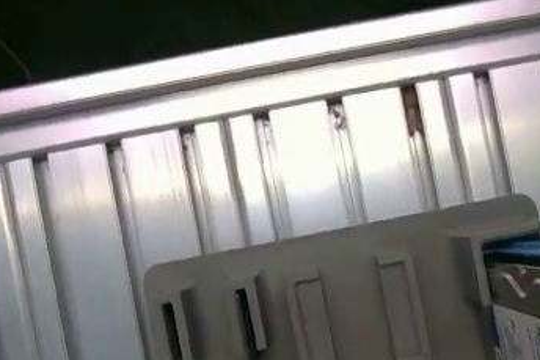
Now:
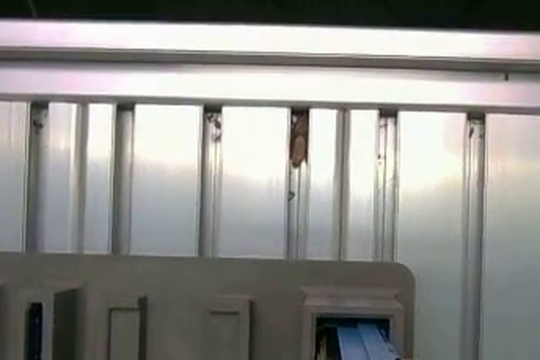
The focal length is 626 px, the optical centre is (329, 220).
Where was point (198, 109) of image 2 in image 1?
[323, 103]
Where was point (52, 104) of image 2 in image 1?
[197, 126]
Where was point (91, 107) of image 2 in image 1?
[232, 122]
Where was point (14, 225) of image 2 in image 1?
[189, 235]
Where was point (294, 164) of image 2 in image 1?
[411, 132]
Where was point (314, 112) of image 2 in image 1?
[419, 85]
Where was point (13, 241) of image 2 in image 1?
[190, 248]
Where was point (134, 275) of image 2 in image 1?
[304, 253]
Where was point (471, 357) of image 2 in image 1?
out of view
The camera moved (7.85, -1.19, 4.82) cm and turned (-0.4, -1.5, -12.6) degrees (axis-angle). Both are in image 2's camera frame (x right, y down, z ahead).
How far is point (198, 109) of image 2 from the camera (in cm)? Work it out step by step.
Same point in image 1: (323, 103)
Lens distortion: small
With the camera's turn undone = (323, 103) rotated by (0.4, 1.5, 12.6) degrees = (365, 102)
Parallax in x = 365 - 198 = 167 px
Pixels from centre = 365 - 329 = 36 px
Depth = (focal length · move right - pixels from centre · move ahead) / parallax = (626 · 7.85 - 36 · 4.82) / 167 = (4914.1 - 173.52) / 167 = 4740.58 / 167 = 28.4 cm
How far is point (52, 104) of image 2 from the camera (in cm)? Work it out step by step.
Same point in image 1: (197, 126)
Lens distortion: small
With the camera's turn undone = (197, 126) rotated by (0.4, 1.5, 12.6) degrees = (238, 97)
Parallax in x = 238 - 52 = 186 px
Pixels from centre = 238 - 329 = -91 px
Depth = (focal length · move right - pixels from centre · move ahead) / parallax = (626 · 7.85 - (-91) · 4.82) / 186 = (4914.1 - (-438.62)) / 186 = 5352.72 / 186 = 28.8 cm
